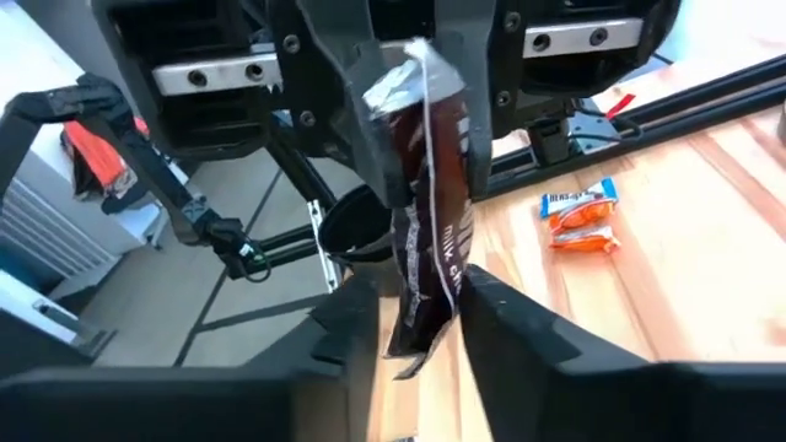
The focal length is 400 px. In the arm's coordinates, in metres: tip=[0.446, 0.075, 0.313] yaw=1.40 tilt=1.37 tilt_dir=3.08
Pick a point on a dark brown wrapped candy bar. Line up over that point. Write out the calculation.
Dark brown wrapped candy bar: at (423, 210)
Where the gripper would land: (428, 286)
Gap right in the image ~ 0.012 m
Gap up in the image ~ -0.015 m, after correcting for the viewing angle (in raw pixels, the point is above the landing spot)
Image right, in the arm's axes = (cos(yaw), sin(yaw)) = (cos(1.40), sin(1.40)) = (0.170, 0.985)
Image up, in the arm's axes = (-sin(yaw), cos(yaw)) = (-0.985, 0.170)
Move = gap right * image right + gap up * image up = 0.012 * (0.170, 0.985) + (-0.015) * (-0.985, 0.170) = (0.017, 0.009) m
New position = tip + move = (0.446, 0.075) + (0.017, 0.009) = (0.463, 0.084) m
Length of the move = sqrt(0.017**2 + 0.009**2) = 0.019 m
Already lined up (within 0.02 m)? 0.019 < 0.02, so yes
